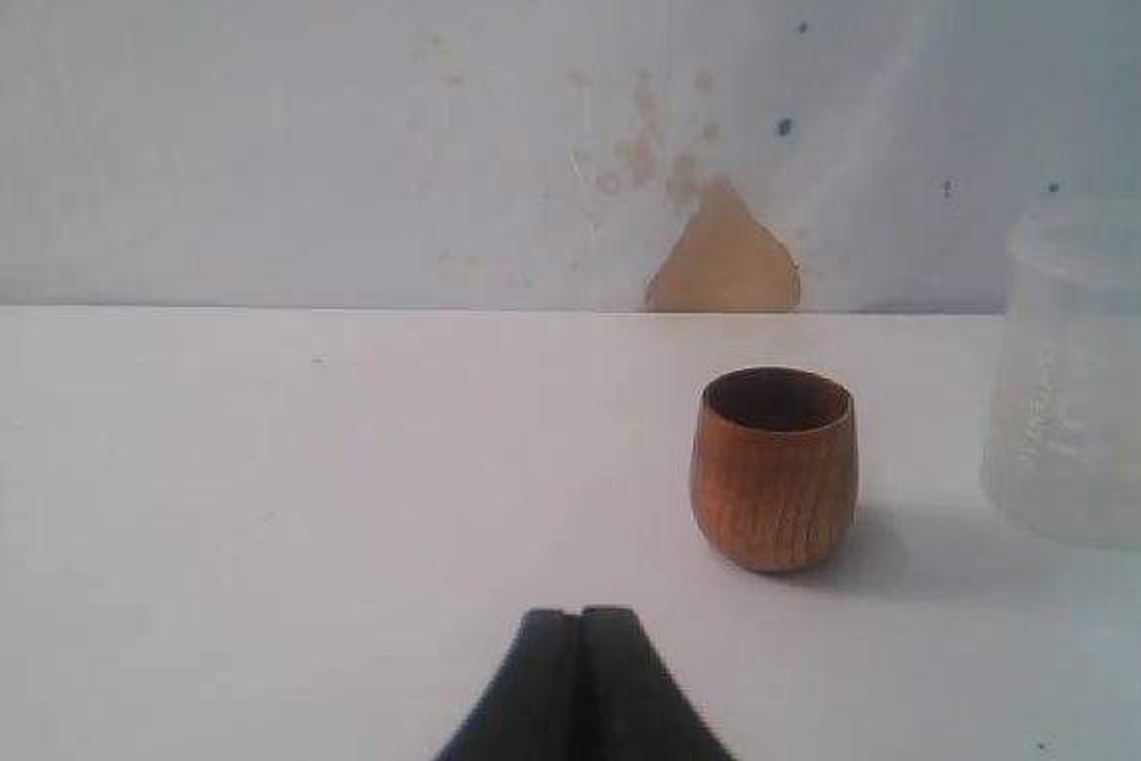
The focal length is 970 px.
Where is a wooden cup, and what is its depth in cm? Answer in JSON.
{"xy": [773, 468], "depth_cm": 41.4}
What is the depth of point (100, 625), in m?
0.43
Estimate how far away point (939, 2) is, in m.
0.62
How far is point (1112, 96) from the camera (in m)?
0.63
